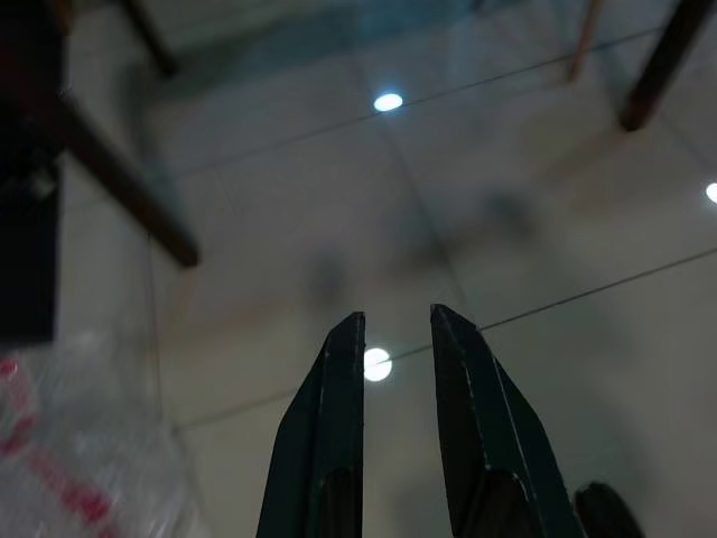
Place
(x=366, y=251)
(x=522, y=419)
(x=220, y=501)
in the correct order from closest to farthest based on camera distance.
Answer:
1. (x=522, y=419)
2. (x=220, y=501)
3. (x=366, y=251)

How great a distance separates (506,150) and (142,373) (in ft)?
2.666

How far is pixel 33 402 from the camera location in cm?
72.6

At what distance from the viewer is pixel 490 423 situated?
0.235 ft

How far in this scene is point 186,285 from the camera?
862mm

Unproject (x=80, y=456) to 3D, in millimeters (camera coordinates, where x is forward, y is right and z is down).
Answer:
(610, -380, 254)

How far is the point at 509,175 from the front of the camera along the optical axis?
0.912m

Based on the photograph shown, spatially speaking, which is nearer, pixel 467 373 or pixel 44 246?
pixel 467 373

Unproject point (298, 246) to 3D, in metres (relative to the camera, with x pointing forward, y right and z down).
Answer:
(0.879, -0.123, -0.042)

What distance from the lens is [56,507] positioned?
54.5cm

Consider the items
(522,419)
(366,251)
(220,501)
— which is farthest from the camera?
(366,251)

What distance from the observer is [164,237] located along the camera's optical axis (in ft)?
2.638

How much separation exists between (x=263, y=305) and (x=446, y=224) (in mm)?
376

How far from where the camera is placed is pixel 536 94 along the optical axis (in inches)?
39.09

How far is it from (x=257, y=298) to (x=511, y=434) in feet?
2.638

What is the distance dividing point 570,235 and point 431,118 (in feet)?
1.249

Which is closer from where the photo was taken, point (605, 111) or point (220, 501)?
point (220, 501)

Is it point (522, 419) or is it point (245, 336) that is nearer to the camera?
point (522, 419)

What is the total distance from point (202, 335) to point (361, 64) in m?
0.717

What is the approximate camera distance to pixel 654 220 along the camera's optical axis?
33.85 inches

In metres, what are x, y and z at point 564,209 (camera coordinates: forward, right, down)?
(0.876, 0.388, -0.113)

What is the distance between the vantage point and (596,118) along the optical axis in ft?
3.136
